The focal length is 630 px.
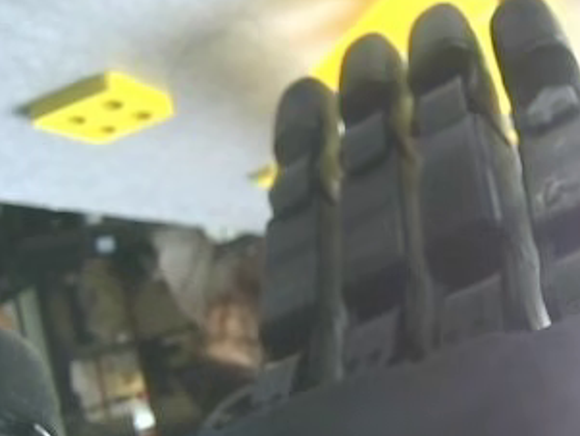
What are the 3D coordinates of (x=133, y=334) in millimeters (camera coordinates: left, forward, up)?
(361, 1515, -274)

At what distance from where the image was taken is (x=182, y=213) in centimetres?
49.1

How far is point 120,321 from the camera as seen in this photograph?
1513mm

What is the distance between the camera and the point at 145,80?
28.2 cm

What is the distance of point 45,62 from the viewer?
0.826 feet

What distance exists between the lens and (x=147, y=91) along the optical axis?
11.36 inches

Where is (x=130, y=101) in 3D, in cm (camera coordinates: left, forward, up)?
(6.7, 28.5, 4.9)

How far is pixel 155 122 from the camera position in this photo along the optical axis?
327mm

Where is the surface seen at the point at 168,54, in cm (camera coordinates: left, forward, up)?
(4.8, 26.7, 6.5)

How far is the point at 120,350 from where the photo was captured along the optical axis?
1.505 metres

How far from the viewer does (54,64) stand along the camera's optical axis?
0.255 meters

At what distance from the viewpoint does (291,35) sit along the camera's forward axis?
0.894ft
